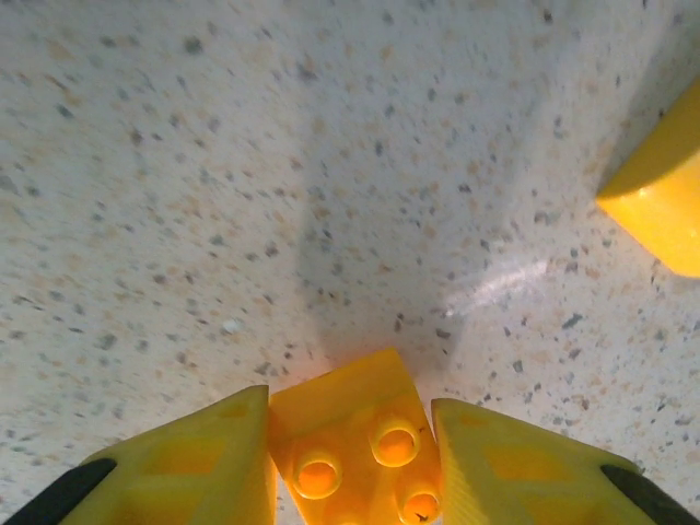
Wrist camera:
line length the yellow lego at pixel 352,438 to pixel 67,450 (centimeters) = 7.8
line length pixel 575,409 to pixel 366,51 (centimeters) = 10.5
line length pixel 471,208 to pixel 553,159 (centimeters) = 2.2
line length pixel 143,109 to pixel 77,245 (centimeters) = 3.4
